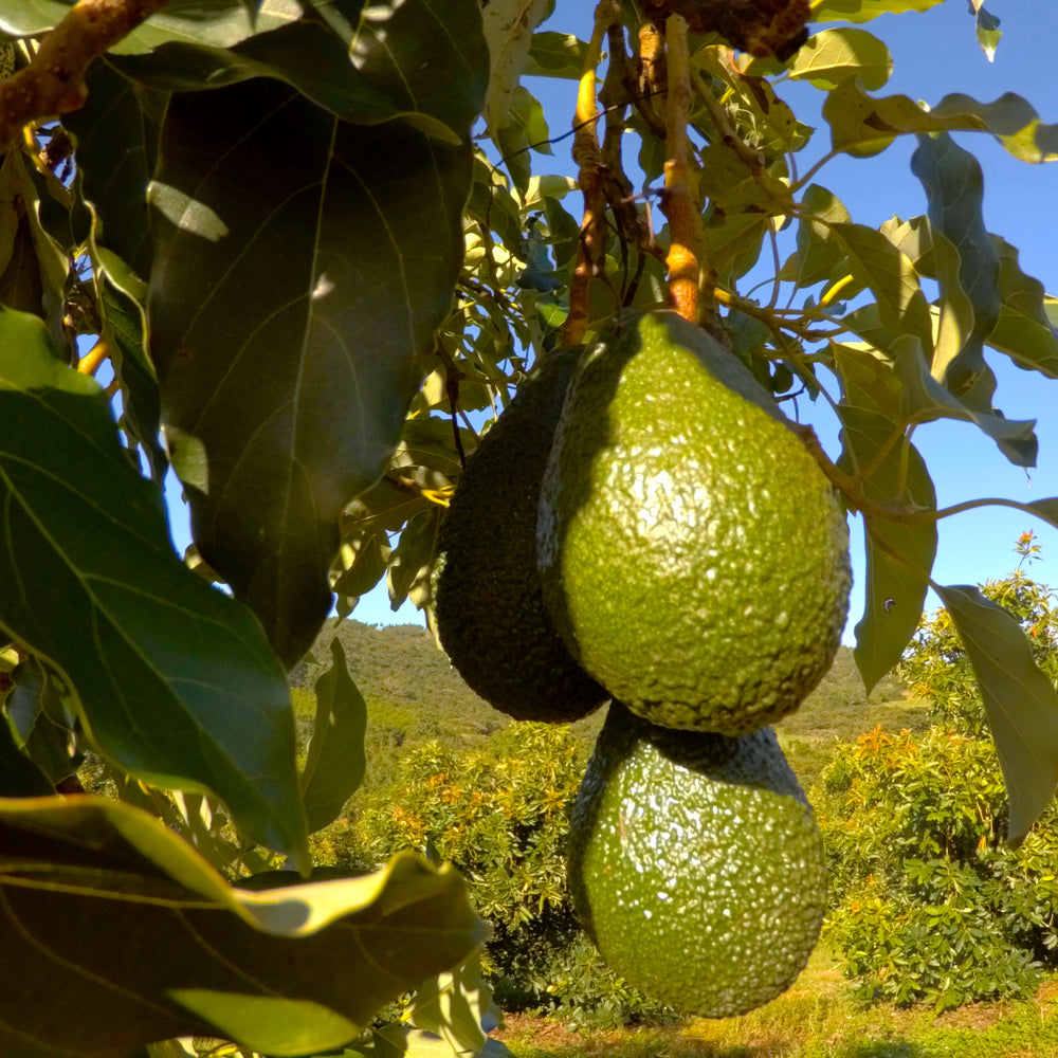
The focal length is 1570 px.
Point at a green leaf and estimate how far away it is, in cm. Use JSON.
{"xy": [293, 323], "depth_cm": 33.3}
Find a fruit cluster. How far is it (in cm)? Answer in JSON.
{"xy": [662, 628], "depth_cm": 37.8}
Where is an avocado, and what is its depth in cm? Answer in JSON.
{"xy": [690, 533], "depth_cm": 38.0}
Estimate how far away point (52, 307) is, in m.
0.45
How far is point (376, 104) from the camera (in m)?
0.32
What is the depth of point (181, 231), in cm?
32.8
